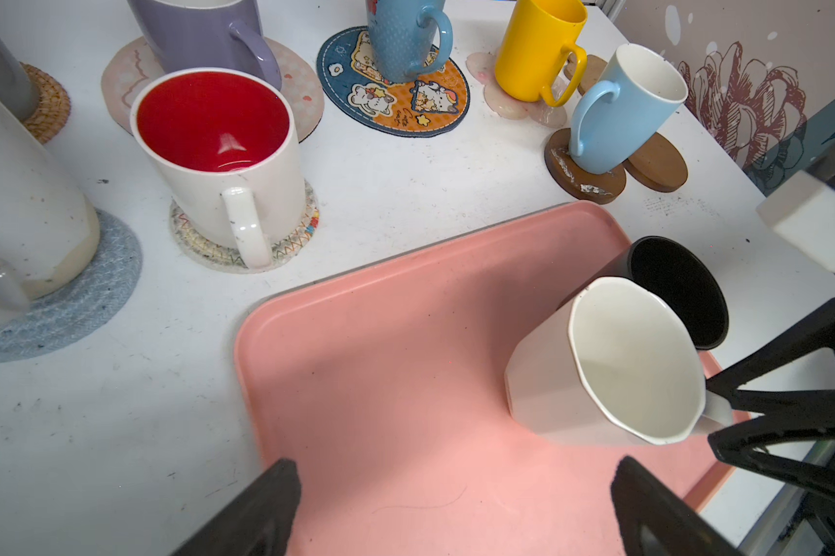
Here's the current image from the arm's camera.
Input: Camera frame question: should the TCP go up or down to point at the light blue mug at (638, 92)?
Output: up
Input: To reach the yellow mug at (544, 27), how far do I go left or right, up or down, forward or back? Roughly is fine.
Output: right: 0.10 metres, up: 0.16 metres and forward: 0.37 metres
Input: How far must the end effector move forward until its tips are level with the cartoon-printed blue round coaster at (417, 108)? Roughly is fine.
Output: approximately 0.36 metres
Input: From the wrist cam's point of view, where is the cartoon-printed blue round coaster at (417, 108) relative to the gripper's aim, horizontally and vertically? Roughly is fine.
Output: left: 0.04 metres and up: 0.09 metres
